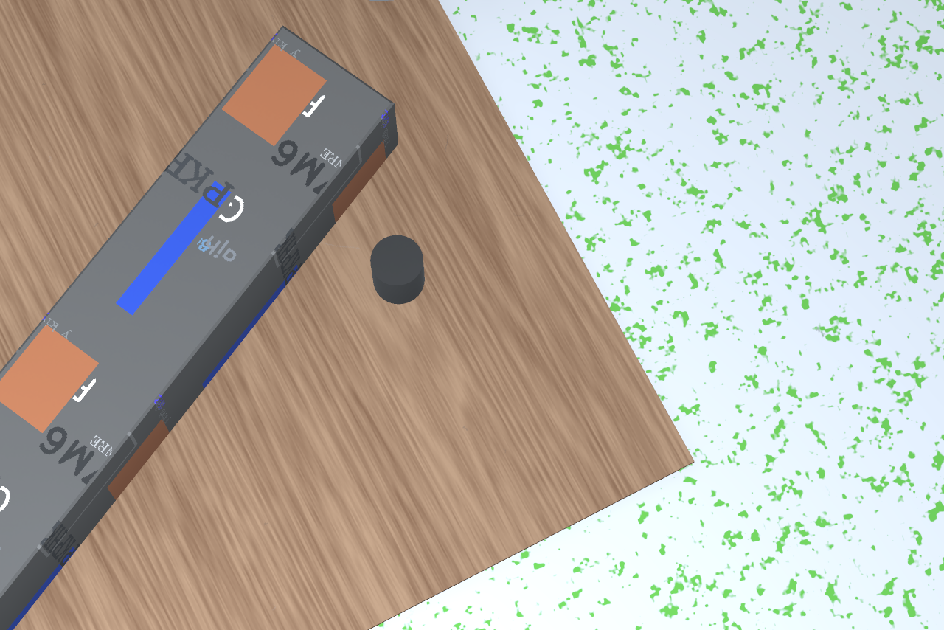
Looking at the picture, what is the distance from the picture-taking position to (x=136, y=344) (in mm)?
759

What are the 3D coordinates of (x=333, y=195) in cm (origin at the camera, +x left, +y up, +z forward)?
(4.4, 3.8, 78.6)

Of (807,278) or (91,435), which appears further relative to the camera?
(807,278)

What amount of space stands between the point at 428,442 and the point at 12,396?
0.131 m

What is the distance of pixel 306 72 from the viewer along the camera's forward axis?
783mm

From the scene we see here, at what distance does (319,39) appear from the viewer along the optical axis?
0.828 m

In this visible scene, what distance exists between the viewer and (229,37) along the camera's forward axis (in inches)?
32.62

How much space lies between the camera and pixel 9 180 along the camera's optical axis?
0.815m

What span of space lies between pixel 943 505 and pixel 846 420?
4.0 cm

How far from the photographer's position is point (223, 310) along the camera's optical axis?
76.2 cm

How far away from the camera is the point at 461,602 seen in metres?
0.778

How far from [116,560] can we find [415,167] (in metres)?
0.160

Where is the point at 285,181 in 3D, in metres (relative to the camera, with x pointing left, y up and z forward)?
(0.058, 0.041, 0.773)

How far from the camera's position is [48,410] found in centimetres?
75.4

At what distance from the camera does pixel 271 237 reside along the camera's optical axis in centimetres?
76.8

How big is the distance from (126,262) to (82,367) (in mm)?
35

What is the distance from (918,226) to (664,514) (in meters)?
0.127

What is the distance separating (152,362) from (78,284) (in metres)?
0.034

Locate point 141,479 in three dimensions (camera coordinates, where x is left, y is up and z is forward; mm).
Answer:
(104, -52, 788)
